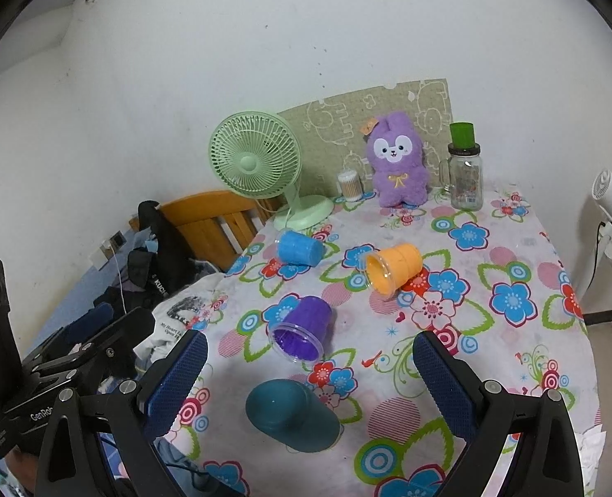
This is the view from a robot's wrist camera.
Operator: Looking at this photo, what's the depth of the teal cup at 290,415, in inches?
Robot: 7 inches
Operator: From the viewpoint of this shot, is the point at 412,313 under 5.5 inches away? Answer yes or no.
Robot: No
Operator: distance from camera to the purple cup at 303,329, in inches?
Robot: 12 inches
